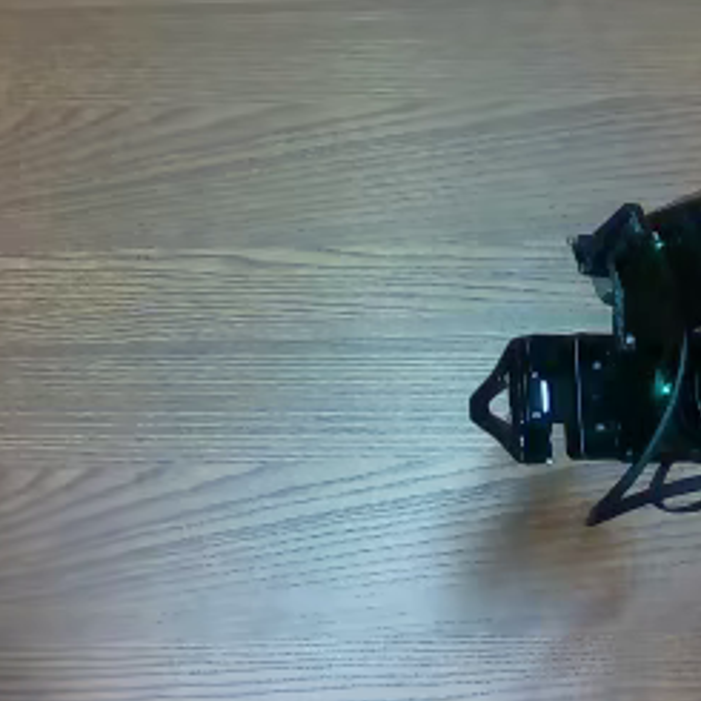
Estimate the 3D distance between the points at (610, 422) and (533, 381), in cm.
4.4
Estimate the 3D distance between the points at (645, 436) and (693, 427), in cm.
3.5
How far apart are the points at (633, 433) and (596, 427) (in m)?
0.02
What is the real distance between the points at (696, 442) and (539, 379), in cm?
8.5
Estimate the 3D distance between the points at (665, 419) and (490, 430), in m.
0.11
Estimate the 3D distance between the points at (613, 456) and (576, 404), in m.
0.03
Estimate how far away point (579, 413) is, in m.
0.66
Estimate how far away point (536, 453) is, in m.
0.68
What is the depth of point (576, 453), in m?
0.66
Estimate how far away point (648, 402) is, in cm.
65.1
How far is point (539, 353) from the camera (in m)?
0.68
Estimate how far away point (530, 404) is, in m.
0.67
